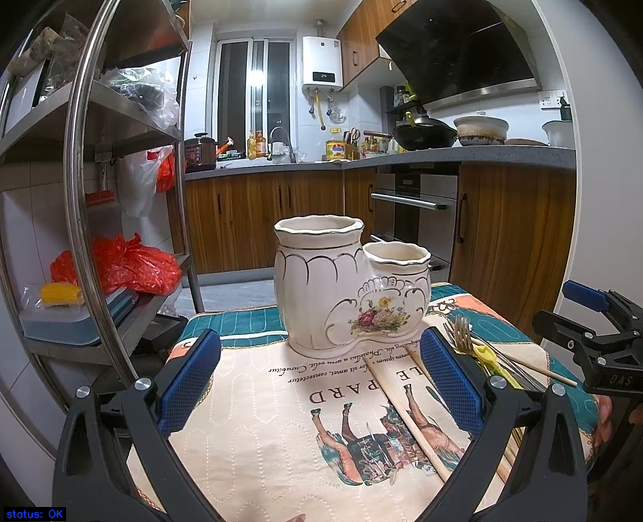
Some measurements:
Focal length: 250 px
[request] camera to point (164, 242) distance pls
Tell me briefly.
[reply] About 133 centimeters from the camera.
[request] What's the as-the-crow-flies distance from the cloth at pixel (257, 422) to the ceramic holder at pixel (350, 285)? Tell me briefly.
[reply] Straight line: 14 centimeters.
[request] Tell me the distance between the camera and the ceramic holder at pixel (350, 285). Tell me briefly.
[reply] 21 centimeters.
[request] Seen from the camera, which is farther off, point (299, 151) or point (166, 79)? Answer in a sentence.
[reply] My answer is point (299, 151).
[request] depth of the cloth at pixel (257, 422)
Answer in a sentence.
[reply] I'd estimate 16 centimeters.
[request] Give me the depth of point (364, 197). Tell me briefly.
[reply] Approximately 133 centimeters.
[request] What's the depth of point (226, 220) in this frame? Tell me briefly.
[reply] Maybe 152 centimeters.
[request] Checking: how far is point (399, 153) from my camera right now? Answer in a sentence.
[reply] Its depth is about 87 centimeters.
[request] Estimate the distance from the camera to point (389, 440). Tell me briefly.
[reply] Somewhere near 14 centimeters.
